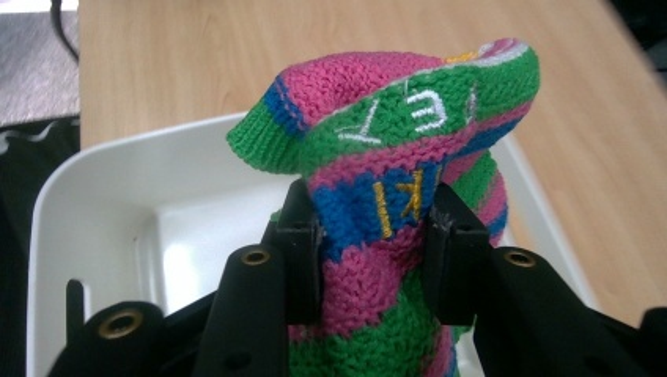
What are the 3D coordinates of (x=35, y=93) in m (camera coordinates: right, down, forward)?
(-0.812, -0.259, 0.926)

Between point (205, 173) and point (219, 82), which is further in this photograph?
point (219, 82)

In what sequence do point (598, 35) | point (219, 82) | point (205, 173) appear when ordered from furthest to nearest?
point (598, 35) > point (219, 82) > point (205, 173)

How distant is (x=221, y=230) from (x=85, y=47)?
229mm

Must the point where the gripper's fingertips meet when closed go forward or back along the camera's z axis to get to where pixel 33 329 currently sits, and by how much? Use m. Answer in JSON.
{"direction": "forward", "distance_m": 0.042}

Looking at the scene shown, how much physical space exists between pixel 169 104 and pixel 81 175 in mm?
143

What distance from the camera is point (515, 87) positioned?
0.288 ft

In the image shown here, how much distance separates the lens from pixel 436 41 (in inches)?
14.98

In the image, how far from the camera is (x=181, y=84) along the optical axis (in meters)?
0.32

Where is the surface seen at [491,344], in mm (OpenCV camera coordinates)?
(32, 31, 68)

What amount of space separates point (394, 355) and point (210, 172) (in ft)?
0.66

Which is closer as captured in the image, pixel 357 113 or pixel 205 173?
pixel 357 113

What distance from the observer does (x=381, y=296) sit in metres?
0.08

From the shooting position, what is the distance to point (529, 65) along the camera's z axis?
91 mm

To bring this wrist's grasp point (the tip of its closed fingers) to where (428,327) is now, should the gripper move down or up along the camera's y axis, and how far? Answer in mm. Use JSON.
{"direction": "down", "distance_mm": 28}

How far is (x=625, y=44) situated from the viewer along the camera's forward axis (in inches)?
16.29

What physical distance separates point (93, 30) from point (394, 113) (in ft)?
1.25

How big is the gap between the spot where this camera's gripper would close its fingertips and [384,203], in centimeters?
3.2

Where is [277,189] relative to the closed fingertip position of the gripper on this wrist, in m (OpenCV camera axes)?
(-0.056, -0.006, 0.177)

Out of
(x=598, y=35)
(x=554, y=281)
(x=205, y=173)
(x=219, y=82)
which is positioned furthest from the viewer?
(x=598, y=35)

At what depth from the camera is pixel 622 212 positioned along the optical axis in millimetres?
331

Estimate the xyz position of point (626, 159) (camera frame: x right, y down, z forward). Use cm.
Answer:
(30.8, -3.0, 35.6)

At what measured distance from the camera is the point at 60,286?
0.17m

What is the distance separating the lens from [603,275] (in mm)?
303

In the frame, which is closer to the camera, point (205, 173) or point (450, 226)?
point (450, 226)

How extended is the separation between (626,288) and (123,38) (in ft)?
1.72
